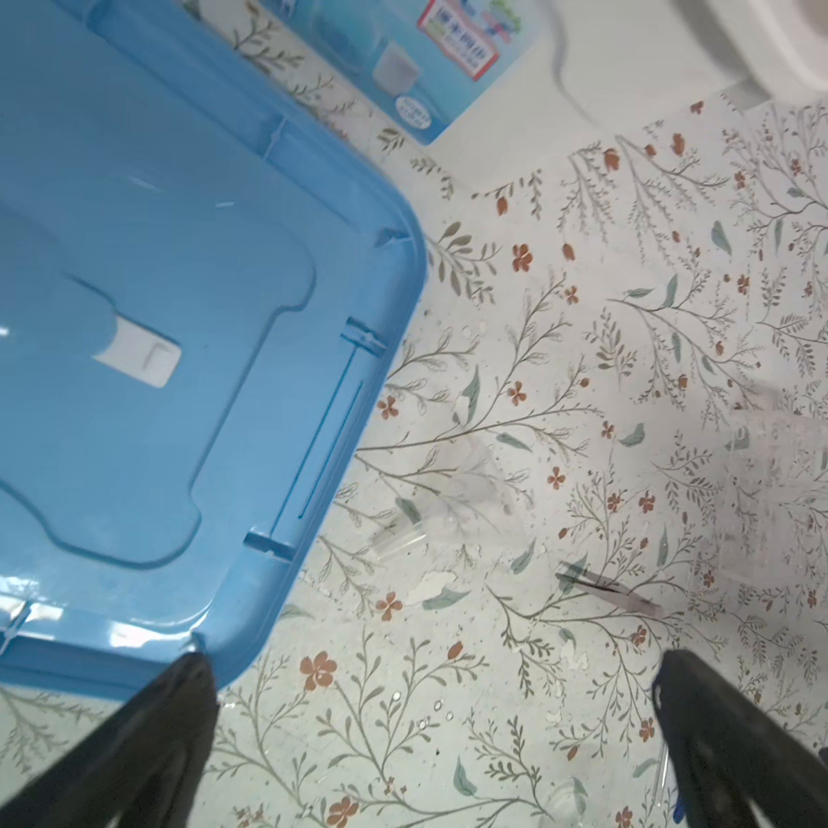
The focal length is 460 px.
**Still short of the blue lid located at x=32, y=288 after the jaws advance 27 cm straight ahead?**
no

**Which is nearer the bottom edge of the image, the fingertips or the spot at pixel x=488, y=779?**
The spot at pixel x=488, y=779 is closer to the bottom edge than the fingertips.

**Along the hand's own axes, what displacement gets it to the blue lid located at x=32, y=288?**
The gripper should go 6.1 in left, 1.9 in up and 4.7 in forward.

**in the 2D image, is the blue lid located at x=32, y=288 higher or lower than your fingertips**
The blue lid located at x=32, y=288 is higher in the 2D image.

